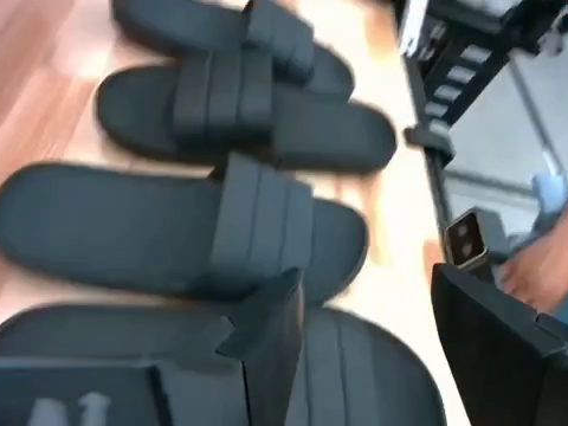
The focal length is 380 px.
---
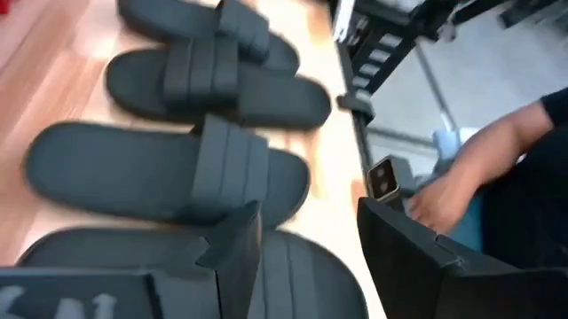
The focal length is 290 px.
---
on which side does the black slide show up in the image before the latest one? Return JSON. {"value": "left"}
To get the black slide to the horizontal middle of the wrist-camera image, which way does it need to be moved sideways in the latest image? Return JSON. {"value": "right"}
